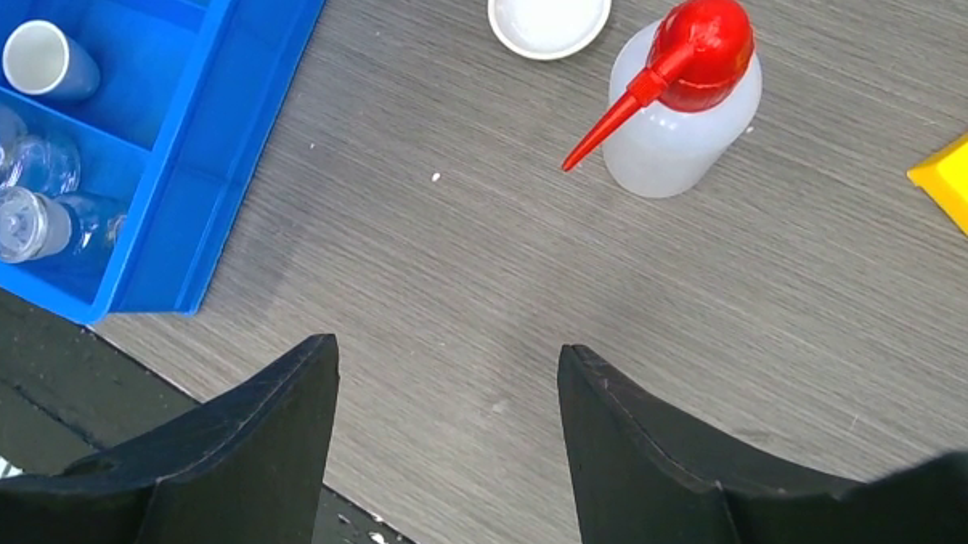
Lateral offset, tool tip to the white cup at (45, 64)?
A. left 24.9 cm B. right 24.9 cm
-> A. left 24.9 cm
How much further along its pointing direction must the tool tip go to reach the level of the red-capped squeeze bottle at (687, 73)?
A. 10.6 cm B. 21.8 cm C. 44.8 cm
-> A. 10.6 cm
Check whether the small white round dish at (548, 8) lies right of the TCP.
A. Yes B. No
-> A. Yes
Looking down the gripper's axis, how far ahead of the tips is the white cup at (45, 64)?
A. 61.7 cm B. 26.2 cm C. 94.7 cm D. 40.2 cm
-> B. 26.2 cm
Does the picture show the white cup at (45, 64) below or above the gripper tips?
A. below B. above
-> B. above
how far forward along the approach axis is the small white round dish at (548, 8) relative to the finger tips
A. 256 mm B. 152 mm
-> A. 256 mm
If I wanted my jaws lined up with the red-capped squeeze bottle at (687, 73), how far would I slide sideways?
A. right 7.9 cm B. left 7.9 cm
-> A. right 7.9 cm
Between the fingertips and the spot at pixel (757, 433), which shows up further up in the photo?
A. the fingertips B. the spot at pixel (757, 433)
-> A. the fingertips
